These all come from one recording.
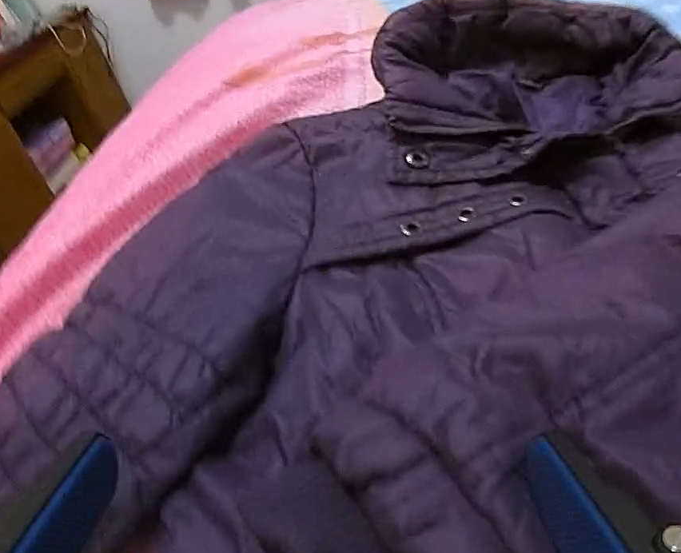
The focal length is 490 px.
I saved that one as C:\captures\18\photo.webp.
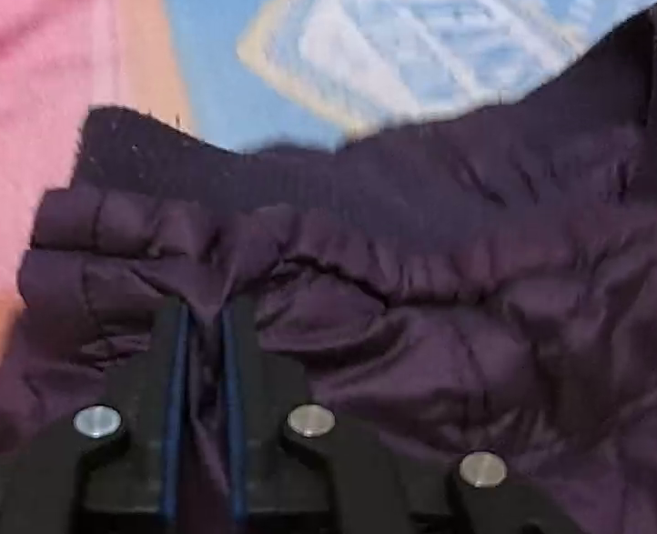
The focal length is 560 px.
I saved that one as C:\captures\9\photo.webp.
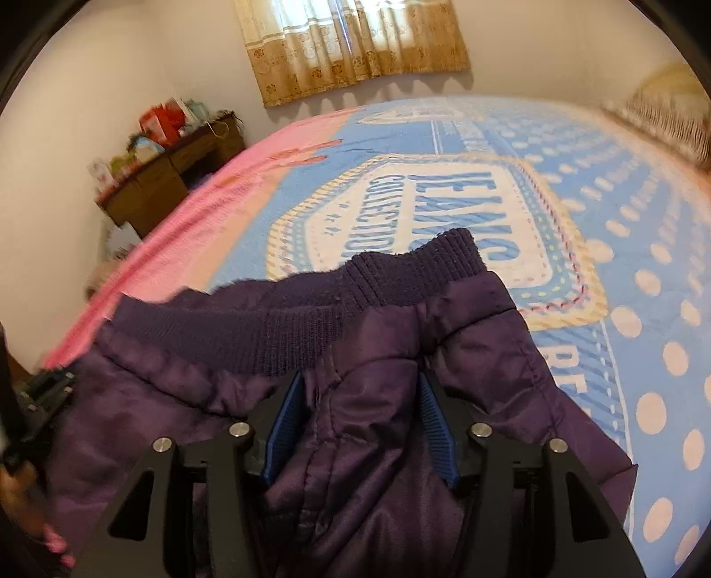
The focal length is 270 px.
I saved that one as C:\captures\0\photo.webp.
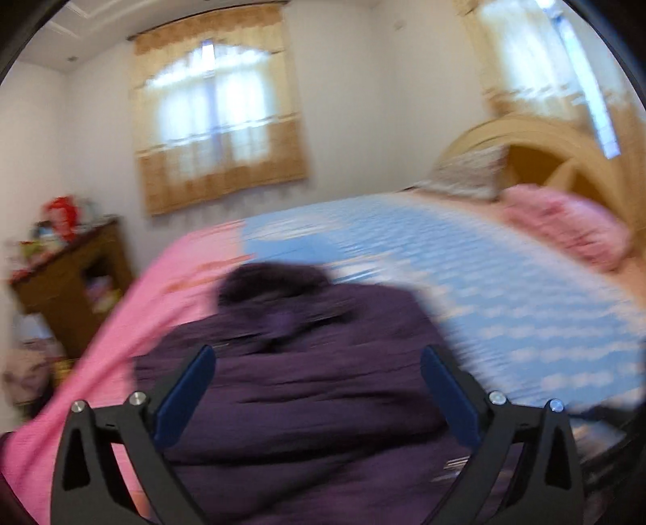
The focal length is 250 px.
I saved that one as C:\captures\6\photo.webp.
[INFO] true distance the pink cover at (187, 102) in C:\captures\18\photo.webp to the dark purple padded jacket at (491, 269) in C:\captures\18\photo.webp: 17 inches
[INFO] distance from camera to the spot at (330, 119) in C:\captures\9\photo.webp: 16 inches
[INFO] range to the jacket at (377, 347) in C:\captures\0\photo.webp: 4 inches
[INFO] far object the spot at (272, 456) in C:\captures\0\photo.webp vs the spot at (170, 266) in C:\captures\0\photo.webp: The spot at (170, 266) in C:\captures\0\photo.webp
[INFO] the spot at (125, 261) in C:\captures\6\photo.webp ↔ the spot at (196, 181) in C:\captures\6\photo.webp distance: 37 inches
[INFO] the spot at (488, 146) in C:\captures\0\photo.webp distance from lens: 14 inches
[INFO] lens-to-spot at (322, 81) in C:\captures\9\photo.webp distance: 17 inches
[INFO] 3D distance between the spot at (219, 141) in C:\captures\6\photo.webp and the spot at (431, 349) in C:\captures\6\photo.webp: 83 inches
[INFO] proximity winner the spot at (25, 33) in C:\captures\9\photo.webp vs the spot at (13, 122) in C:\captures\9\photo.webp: The spot at (13, 122) in C:\captures\9\photo.webp
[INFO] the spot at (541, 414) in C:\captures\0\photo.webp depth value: 3 inches
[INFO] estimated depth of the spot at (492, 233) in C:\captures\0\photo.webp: 8 inches
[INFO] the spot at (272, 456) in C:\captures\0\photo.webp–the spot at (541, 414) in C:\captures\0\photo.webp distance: 4 inches
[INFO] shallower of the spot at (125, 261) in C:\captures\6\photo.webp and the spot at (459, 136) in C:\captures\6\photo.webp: The spot at (459, 136) in C:\captures\6\photo.webp
